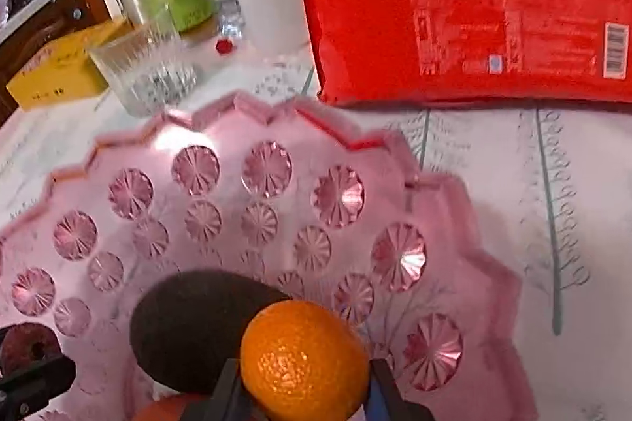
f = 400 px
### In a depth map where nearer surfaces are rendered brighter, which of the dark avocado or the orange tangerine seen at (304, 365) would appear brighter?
The orange tangerine.

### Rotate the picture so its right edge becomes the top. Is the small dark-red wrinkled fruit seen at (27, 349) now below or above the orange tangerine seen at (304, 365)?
Below.

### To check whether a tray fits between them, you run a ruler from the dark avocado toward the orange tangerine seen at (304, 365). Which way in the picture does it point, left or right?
Right.

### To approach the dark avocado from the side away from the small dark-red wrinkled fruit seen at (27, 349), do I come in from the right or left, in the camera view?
Right.

